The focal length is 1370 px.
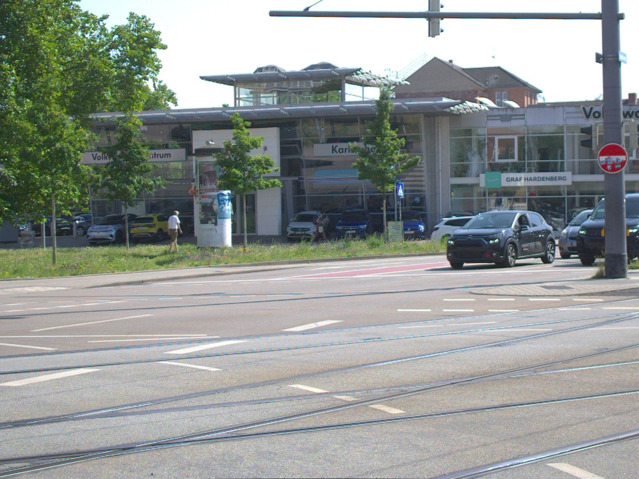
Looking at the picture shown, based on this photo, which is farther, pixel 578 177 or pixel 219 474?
pixel 578 177

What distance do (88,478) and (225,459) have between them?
0.96m

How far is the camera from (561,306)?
21311mm

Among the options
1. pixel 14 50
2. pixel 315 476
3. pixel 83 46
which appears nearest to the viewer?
pixel 315 476

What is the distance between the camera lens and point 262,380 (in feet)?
41.7

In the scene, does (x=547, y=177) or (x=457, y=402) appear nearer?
(x=457, y=402)

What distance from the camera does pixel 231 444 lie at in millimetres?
9265

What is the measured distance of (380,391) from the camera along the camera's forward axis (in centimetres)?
1173

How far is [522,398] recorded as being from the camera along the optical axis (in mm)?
11193

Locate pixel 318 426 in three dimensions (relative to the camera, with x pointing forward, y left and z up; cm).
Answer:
(997, 1, -136)

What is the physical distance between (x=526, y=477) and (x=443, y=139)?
71.1m

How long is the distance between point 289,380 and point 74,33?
4245cm

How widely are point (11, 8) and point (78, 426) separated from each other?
141ft

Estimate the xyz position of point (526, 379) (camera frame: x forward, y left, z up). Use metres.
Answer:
(12.58, -1.90, -1.28)

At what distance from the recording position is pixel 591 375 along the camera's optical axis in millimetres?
12715

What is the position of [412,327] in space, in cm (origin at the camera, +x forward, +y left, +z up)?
(1815, -123, -116)

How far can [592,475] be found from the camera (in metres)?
7.96

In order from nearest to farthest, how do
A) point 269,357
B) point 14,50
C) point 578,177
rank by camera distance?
1. point 269,357
2. point 14,50
3. point 578,177

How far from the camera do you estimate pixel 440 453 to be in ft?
28.3

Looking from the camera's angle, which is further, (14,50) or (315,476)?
(14,50)

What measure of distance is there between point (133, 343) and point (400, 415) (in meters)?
6.62

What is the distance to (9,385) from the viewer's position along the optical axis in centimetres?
1255

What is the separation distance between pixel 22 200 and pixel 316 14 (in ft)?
91.7
